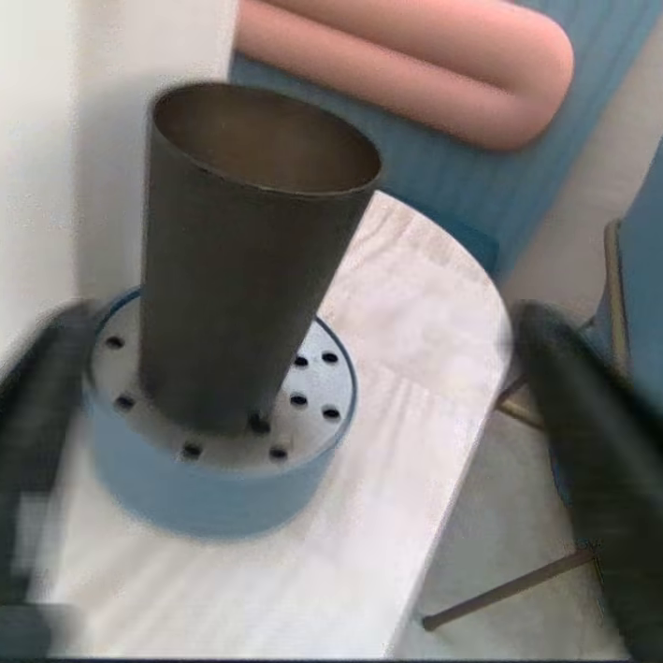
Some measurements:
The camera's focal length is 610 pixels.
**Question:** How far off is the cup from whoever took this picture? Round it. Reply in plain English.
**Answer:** Judging by eye, the cup is 19 cm from the camera.

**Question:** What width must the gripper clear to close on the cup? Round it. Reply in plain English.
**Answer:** A gripper closing on the cup needs an opening of about 7 cm.

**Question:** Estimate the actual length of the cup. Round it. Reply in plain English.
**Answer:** At full length, the cup measures close to 13 cm.

